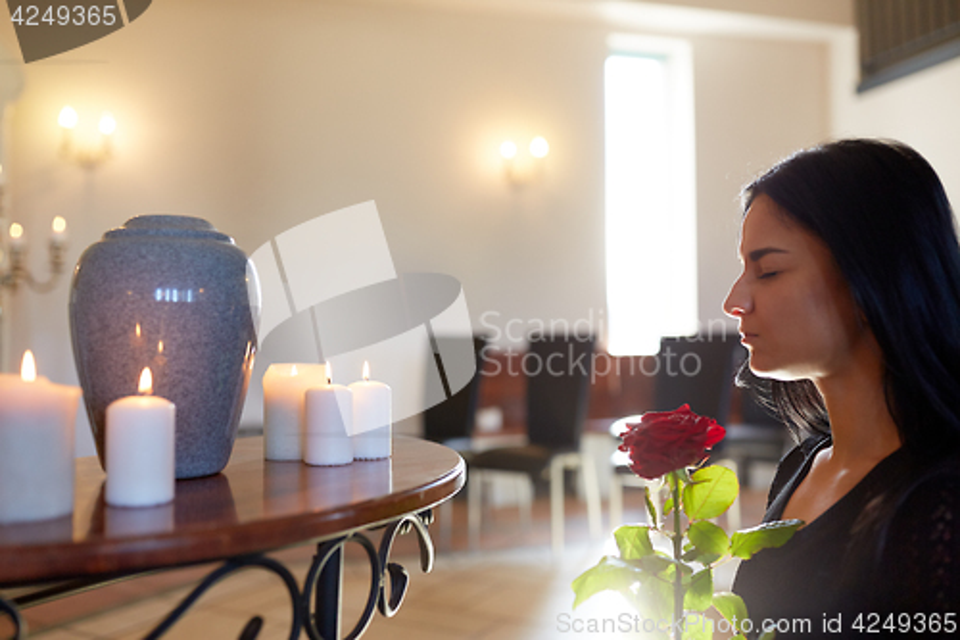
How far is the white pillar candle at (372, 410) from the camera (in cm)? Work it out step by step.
Edge pixels: (367, 361), (375, 459)
True size ≈ 13.1 cm
Size in the image = √((375 − 367)² + (459 − 361)²) = 98 px
Focal length ≈ 770 px
Depth = focal length × true size ÷ size in the image = 770 × 13.1 ÷ 98 = 102.9 cm
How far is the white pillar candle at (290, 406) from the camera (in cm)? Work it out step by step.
Edge pixels: (294, 363), (294, 461)
True size ≈ 12.9 cm
Size in the image = 461 − 363 = 98 px
Depth = focal length × true size ÷ size in the image = 770 × 12.9 ÷ 98 = 101.4 cm
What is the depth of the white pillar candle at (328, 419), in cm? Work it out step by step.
Edge pixels: (328, 361), (328, 466)
True size ≈ 13.1 cm
Size in the image = 466 − 361 = 105 px
Depth = focal length × true size ÷ size in the image = 770 × 13.1 ÷ 105 = 96.1 cm
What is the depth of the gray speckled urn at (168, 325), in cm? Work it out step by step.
Edge pixels: (176, 214), (178, 479)
True size ≈ 28.8 cm
Size in the image = √((178 − 176)² + (479 − 214)²) = 265 px
Depth = focal length × true size ÷ size in the image = 770 × 28.8 ÷ 265 = 83.7 cm
